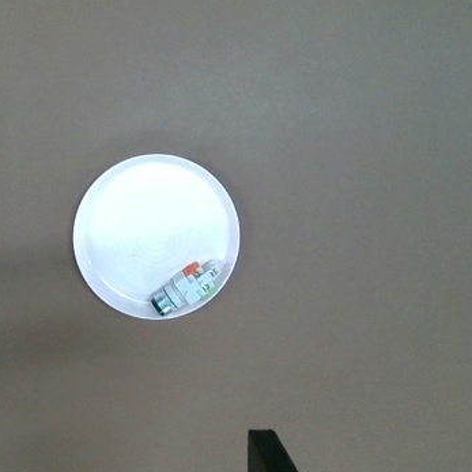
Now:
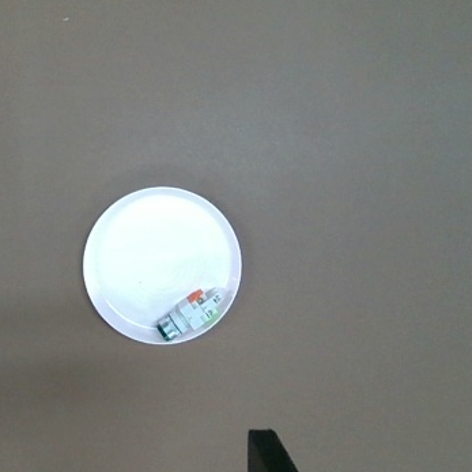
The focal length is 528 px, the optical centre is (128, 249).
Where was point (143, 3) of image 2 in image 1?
out of view
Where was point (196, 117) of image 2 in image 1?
[192, 78]
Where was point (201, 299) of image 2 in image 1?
[198, 273]
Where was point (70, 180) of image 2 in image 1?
[57, 147]
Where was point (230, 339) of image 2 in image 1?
[227, 313]
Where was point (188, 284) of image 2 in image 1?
[183, 257]
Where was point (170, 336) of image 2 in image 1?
[165, 311]
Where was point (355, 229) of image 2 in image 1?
[360, 197]
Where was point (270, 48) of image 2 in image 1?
[272, 0]
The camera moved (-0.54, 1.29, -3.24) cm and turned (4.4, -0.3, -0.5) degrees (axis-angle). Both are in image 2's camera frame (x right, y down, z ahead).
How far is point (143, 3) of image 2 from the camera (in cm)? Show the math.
Match in image 1: out of view, so can't triangulate
Depth ≈ 61.2 cm
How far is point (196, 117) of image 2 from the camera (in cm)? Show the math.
Match in image 1: (192, 78)
Lens distortion: small
Corrected for the turn = (192, 78) rotated by (-4.4, 0.3, 0.5) degrees = (195, 122)
Parallax in y = 122 - 117 = 5 px, too small to triangulate
Depth ≈ 62.0 cm
